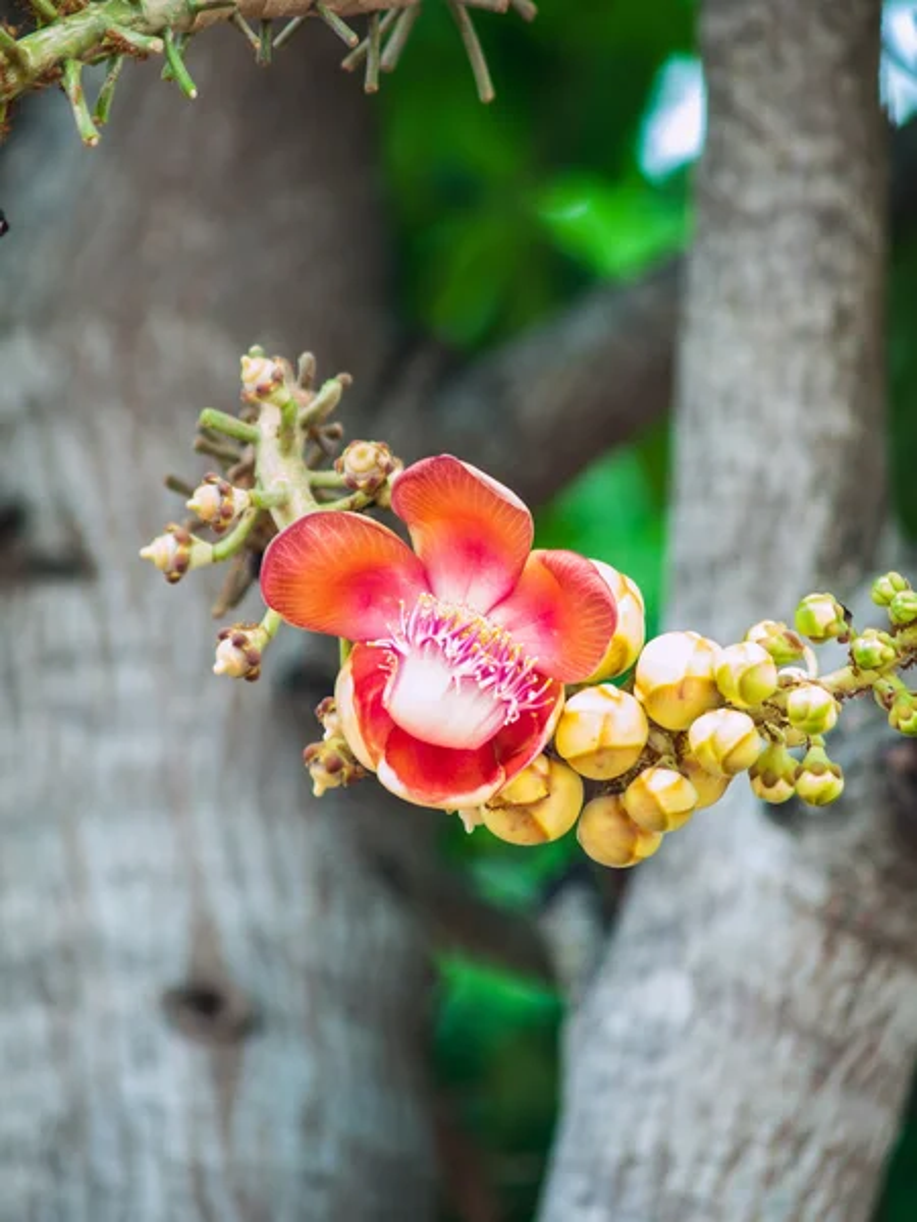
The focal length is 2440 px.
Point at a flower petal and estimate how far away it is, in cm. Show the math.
Position in the image: (341, 575)
Edges: (261, 565), (426, 587)
Size in pixels = √((426 − 261)² + (587 − 565)²) = 166 px
Real size ≈ 4.2 cm
Depth = focal length × real size / size in pixels = 2440 × 4.2 / 166 = 61.7 cm
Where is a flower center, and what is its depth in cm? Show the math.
Position in the image: (457, 677)
Edges: (373, 642), (528, 711)
Size in pixels = √((528 − 373)² + (711 − 642)²) = 170 px
Real size ≈ 4.2 cm
Depth = focal length × real size / size in pixels = 2440 × 4.2 / 170 = 60.3 cm
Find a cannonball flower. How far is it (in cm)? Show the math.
Position in the image: (445, 630)
Edges: (343, 512), (526, 764)
Size in pixels = √((526 − 343)² + (764 − 512)²) = 311 px
Real size ≈ 7.9 cm
Depth = focal length × real size / size in pixels = 2440 × 7.9 / 311 = 62.0 cm
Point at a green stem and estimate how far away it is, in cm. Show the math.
Position in the image: (78, 102)
Edges: (68, 60), (92, 147)
Size in pixels = √((92 − 68)² + (147 − 60)²) = 90 px
Real size ≈ 2.3 cm
Depth = focal length × real size / size in pixels = 2440 × 2.3 / 90 = 62.4 cm
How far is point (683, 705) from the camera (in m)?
0.61
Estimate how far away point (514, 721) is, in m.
0.61
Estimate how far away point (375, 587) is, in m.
0.63
